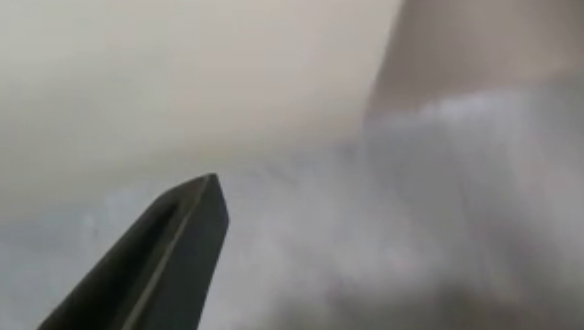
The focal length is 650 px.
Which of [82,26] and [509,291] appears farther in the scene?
[509,291]

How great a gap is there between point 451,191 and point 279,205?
0.670 ft

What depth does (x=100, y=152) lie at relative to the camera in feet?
1.791

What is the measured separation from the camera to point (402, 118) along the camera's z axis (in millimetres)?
781

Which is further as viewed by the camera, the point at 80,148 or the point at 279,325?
the point at 279,325

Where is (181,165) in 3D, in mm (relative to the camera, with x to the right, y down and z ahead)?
(-98, 2, 633)

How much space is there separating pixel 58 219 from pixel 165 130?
27.1 centimetres

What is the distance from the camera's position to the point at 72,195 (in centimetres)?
64.3

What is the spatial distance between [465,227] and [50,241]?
0.456 meters

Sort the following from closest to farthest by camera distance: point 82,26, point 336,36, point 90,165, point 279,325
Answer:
1. point 82,26
2. point 336,36
3. point 90,165
4. point 279,325

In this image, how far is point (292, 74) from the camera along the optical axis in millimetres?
484

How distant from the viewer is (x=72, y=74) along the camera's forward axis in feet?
1.336

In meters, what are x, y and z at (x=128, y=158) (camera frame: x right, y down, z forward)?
(-0.132, -0.005, 0.578)

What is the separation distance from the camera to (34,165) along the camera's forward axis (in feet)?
1.774

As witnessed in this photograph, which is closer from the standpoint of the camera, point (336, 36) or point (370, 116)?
point (336, 36)

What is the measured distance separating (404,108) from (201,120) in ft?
0.722

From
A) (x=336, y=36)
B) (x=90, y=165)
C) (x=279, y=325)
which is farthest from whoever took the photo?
(x=279, y=325)

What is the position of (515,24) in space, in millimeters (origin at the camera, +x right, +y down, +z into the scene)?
(237, -151, 672)

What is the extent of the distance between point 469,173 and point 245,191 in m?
0.265

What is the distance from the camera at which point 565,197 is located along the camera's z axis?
29.82 inches

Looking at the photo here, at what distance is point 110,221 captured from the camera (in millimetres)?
745

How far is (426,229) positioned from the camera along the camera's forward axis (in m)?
0.747

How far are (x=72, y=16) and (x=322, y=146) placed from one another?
44.9 centimetres
